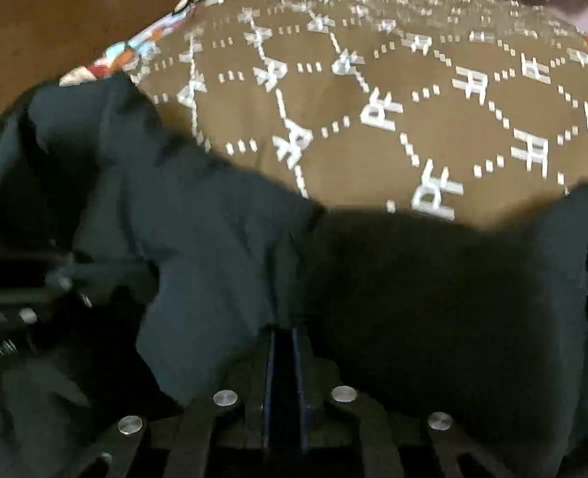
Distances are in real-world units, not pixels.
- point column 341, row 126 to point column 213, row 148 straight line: 3.5 inches
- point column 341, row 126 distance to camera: 7.6 inches
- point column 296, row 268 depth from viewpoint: 5.0 inches
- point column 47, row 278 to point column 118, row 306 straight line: 1.6 inches
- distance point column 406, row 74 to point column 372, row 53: 1.8 inches
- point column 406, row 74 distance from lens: 7.6 inches
